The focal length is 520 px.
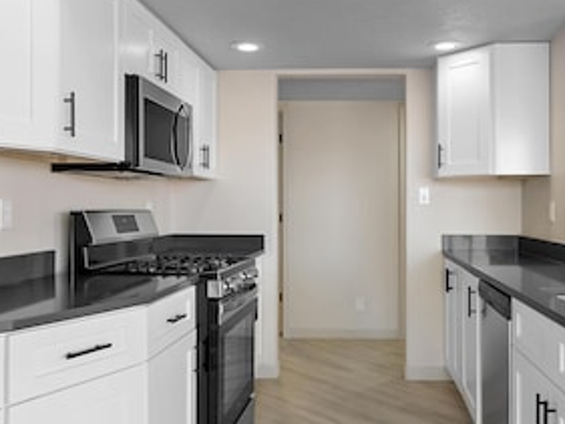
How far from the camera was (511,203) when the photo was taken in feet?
11.5

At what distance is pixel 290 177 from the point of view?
4900mm

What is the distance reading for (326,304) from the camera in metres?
4.84

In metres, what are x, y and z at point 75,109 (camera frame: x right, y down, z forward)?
(-0.74, -0.38, 2.02)

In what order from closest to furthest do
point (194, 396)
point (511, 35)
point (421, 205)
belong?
point (194, 396) < point (511, 35) < point (421, 205)

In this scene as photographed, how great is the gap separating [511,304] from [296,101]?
330cm

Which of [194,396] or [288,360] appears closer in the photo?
[194,396]

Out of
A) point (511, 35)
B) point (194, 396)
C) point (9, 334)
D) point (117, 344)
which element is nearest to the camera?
point (9, 334)

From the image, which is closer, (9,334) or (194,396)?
(9,334)

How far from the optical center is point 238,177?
12.4 ft

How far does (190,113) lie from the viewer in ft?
9.89

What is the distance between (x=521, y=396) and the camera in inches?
71.2

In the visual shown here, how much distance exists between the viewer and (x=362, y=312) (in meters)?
4.78

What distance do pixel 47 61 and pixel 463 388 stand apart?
2.59 m

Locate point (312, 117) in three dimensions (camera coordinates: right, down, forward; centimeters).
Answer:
(32, -88, 485)

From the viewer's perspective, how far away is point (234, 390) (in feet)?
8.38

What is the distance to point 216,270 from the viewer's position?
94.9 inches

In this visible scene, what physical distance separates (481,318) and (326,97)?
2869 millimetres

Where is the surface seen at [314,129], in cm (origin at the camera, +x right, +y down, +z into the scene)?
(34, -77, 486)

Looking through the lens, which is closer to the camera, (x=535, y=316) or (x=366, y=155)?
(x=535, y=316)

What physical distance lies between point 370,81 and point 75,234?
2.66m

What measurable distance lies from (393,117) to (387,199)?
0.77 meters

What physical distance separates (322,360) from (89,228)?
2.26m
